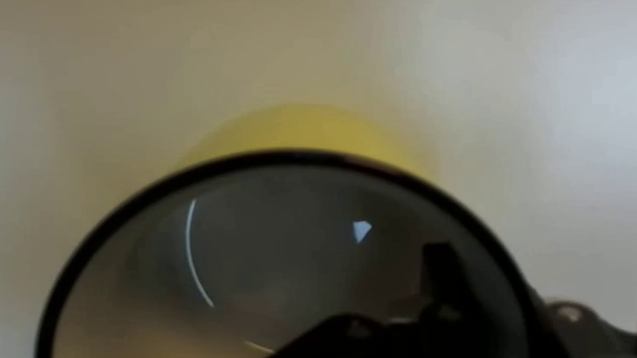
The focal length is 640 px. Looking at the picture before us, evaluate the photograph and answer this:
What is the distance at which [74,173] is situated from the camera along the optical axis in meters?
0.191

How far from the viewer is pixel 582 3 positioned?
0.180 meters

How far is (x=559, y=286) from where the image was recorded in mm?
207

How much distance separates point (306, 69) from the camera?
18.4cm

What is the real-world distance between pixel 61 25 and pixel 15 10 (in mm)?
12

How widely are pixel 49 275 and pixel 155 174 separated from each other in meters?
0.048

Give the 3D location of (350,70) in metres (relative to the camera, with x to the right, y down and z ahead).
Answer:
(0.009, -0.031, 0.184)

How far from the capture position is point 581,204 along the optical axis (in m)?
0.198

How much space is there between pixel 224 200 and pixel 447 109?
71 mm

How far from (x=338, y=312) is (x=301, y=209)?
3.6 centimetres

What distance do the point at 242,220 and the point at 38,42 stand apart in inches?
2.88

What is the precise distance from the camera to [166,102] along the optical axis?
0.608 feet

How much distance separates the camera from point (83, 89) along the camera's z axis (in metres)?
0.184

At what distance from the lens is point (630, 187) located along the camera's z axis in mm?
197

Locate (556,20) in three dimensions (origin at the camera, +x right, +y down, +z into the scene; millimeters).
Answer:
(67, -45, 181)

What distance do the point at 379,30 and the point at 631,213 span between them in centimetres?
9.9

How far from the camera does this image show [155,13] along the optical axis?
0.178 metres

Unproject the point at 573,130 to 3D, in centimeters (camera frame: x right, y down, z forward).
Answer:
(7.7, -1.5, 19.1)
